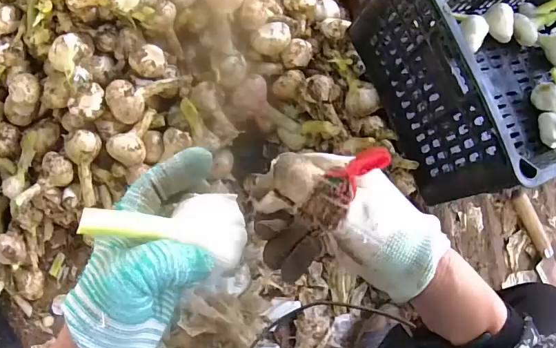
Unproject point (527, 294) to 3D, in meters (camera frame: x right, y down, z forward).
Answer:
(0.241, 0.098, 0.344)

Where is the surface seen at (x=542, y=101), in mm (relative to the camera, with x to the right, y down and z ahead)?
(432, -145, 597)

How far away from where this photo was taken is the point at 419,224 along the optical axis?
0.245m

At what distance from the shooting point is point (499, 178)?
409 mm

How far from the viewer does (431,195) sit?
0.559m

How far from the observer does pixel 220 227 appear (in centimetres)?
25.5

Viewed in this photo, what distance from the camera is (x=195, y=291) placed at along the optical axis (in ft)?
1.933

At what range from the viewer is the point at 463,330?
243mm

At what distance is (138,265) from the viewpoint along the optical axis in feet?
0.678

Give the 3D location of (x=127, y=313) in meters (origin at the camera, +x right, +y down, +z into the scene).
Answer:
(-0.079, 0.071, 0.203)

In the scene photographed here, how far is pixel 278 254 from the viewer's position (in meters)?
0.277

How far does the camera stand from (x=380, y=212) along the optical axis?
0.793 ft
